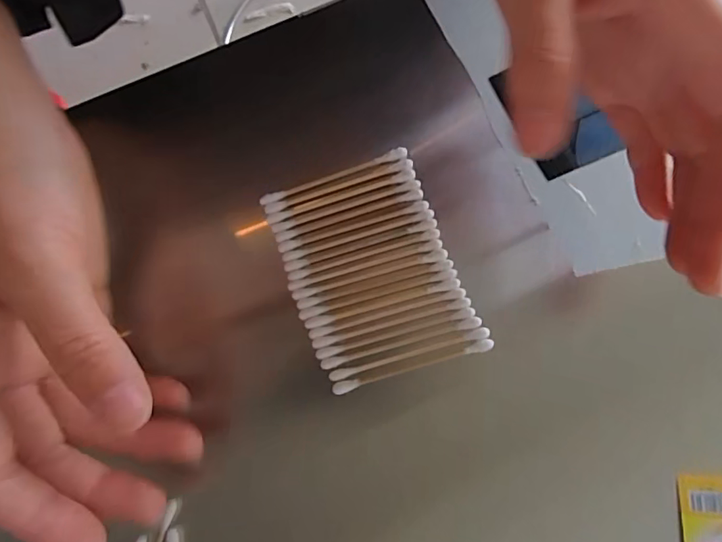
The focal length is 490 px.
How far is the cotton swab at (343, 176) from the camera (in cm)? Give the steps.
Edges: (261, 205), (407, 152)
True size ≈ 7.3 cm
Size in pixels = √((407 - 261)² + (205 - 152)²) = 155 px
Distance = focal length × true size / size in pixels = 490 × 7.3 / 155 = 23.1 cm
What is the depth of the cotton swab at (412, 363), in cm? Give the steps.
Edges: (331, 388), (492, 340)
True size ≈ 7.3 cm
Size in pixels = √((492 - 331)² + (388 - 340)²) = 168 px
Distance = focal length × true size / size in pixels = 490 × 7.3 / 168 = 21.3 cm
